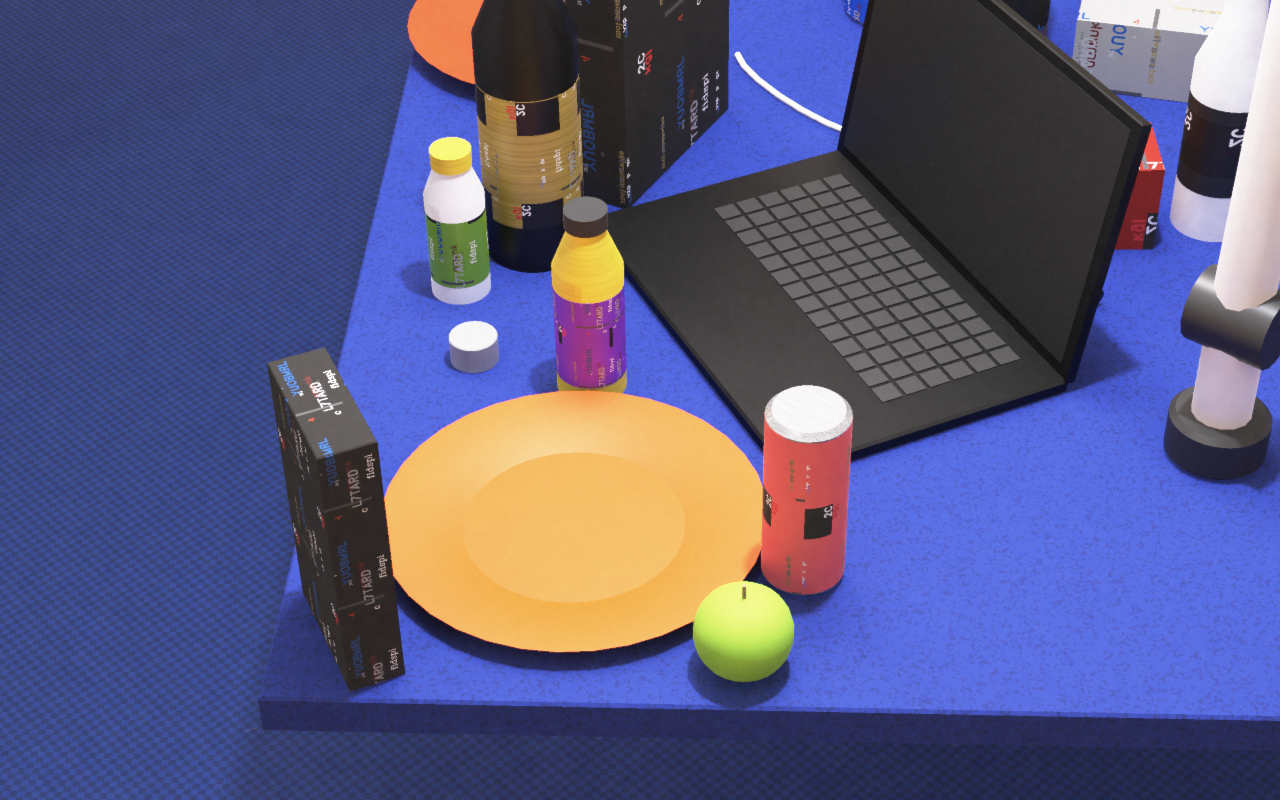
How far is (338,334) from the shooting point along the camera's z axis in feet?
9.739

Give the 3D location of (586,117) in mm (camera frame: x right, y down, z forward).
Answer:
(-41, -217, 1706)

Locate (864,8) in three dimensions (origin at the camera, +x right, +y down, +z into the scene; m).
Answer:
(0.196, -0.342, 1.943)

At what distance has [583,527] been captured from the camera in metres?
1.450

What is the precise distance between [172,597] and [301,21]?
4.402 ft

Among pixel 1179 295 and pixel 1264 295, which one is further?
pixel 1179 295

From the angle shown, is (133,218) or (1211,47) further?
(133,218)

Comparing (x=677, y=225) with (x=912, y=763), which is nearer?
(x=677, y=225)

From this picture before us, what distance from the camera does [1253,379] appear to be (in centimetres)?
144.6

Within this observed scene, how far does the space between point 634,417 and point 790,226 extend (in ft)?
0.836

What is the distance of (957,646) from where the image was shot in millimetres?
1367

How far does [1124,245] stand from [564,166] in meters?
0.430

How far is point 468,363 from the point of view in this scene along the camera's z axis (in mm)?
1579

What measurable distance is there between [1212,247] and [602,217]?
0.508m

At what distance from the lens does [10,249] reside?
3.135m

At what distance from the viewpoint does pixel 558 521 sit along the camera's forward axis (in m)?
1.455

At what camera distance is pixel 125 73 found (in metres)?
3.505
